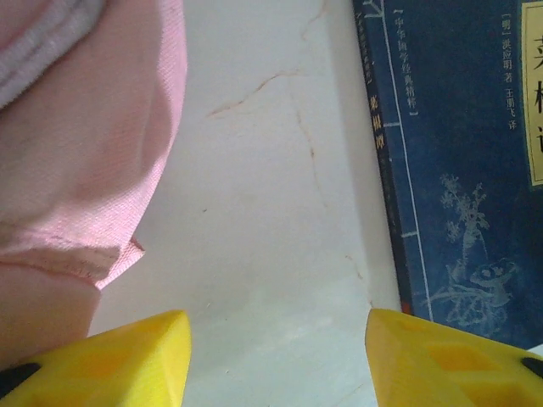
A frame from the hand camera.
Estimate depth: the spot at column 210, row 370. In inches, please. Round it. 5 in.
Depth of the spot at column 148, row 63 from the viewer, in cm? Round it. 11 cm.
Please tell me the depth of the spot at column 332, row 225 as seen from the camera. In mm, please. 143 mm.
